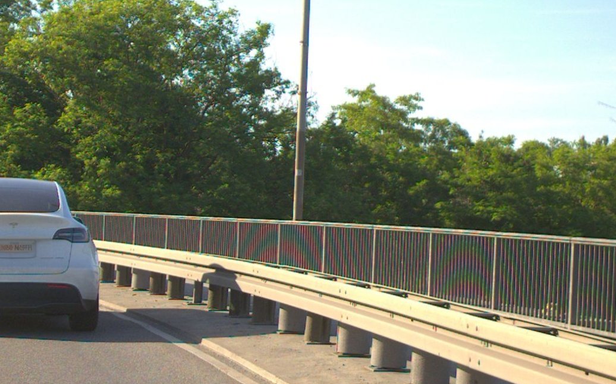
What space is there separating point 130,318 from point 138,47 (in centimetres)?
3883

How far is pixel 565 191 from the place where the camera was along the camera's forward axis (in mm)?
64760

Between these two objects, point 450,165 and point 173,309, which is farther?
point 450,165

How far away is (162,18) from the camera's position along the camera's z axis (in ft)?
203

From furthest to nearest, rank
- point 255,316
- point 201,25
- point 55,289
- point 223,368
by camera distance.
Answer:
point 201,25 → point 255,316 → point 55,289 → point 223,368

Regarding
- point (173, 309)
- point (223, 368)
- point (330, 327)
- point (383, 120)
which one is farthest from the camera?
point (383, 120)

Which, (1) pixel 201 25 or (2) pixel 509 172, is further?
(2) pixel 509 172

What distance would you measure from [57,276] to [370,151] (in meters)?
48.1

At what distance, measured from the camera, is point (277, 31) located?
206 ft

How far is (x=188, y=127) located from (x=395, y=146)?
892 cm

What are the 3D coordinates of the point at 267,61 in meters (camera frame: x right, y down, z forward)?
(-1.22, -3.95, 61.98)

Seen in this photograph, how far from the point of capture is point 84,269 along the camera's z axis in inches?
796

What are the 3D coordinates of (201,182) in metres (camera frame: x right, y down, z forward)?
(-3.19, -0.28, 61.42)

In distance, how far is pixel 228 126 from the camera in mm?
59705

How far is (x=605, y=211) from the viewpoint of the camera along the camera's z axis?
6561 cm

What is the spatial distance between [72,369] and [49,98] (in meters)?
49.1

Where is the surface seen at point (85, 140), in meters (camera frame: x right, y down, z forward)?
(-6.86, -1.56, 62.58)

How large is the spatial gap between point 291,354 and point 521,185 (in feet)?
171

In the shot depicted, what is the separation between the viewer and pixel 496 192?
215 feet

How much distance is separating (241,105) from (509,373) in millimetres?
50263

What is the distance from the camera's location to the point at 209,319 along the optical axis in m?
22.1

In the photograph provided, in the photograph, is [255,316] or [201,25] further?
[201,25]

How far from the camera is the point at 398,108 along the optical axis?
76.7 metres
